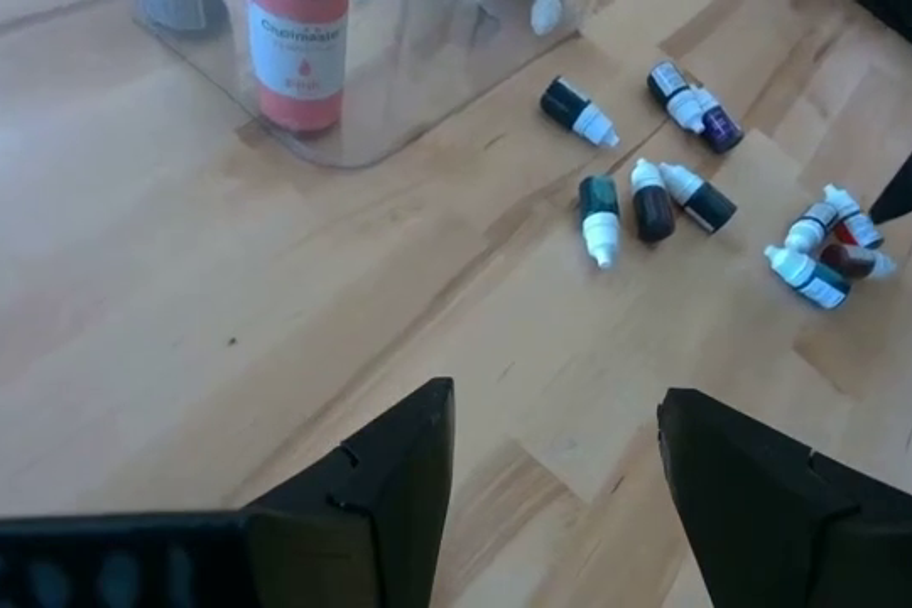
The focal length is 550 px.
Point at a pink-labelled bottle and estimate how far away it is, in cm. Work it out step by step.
Position in the image: (296, 26)
Edge pixels: (254, 66), (345, 66)
Apparent size = 345 - 254 = 91 px
True size ~ 3.6 cm
Depth = focal length * true size / apparent size = 550 * 3.6 / 91 = 21.8 cm
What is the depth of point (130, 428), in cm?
17.7
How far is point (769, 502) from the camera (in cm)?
7.1
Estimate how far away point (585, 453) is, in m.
0.222
